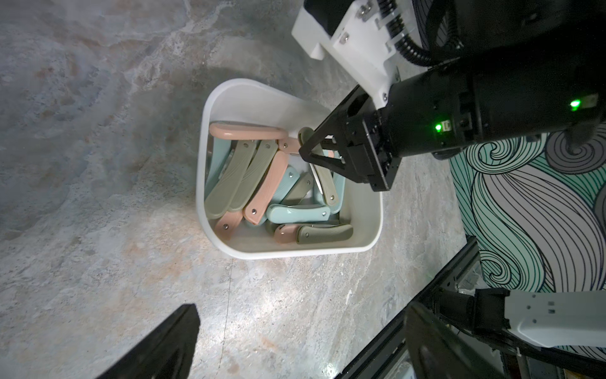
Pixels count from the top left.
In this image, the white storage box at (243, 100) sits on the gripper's left.
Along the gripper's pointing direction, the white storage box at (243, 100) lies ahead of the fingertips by 18 centimetres.
